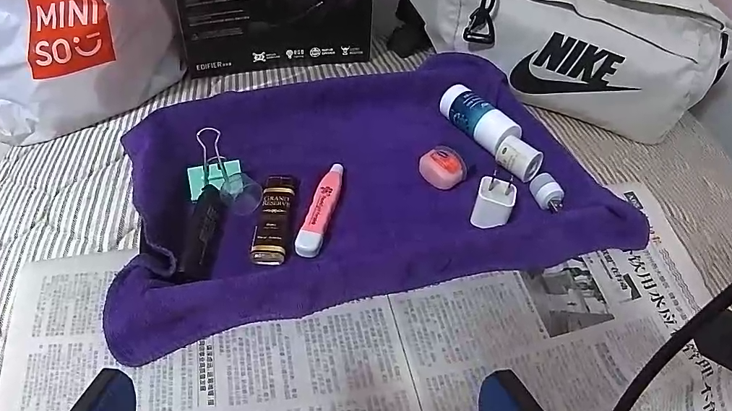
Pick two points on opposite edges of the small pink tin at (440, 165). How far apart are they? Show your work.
True span ≈ 3.5 cm
Opposite edges: (430, 149), (454, 187)
Span in pixels = √((454 - 430)² + (187 - 149)²) = 45 px
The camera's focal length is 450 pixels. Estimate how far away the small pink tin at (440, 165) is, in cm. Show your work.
Distance = focal length · true span / span in pixels = 450 · 3.5 / 45 = 35.0 cm
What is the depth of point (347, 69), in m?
0.474
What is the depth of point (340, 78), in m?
0.385
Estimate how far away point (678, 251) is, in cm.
28.1
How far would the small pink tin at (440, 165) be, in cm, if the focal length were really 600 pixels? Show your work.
Distance = focal length · true span / span in pixels = 600 · 3.5 / 45 = 46.7 cm
